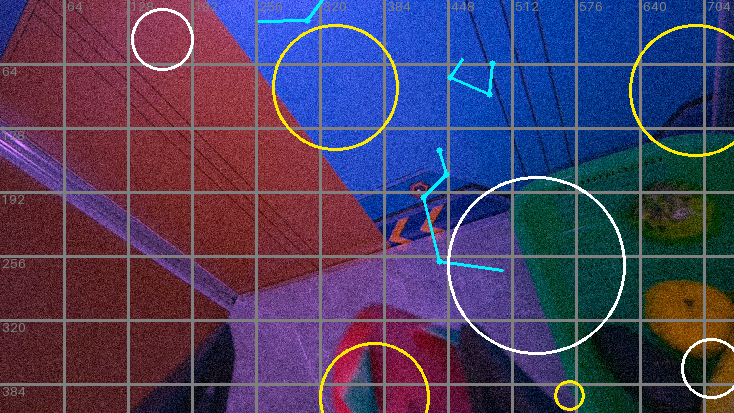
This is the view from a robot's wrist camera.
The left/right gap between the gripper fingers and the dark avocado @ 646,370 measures 30 cm right.
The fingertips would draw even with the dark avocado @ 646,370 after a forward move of 10 cm.
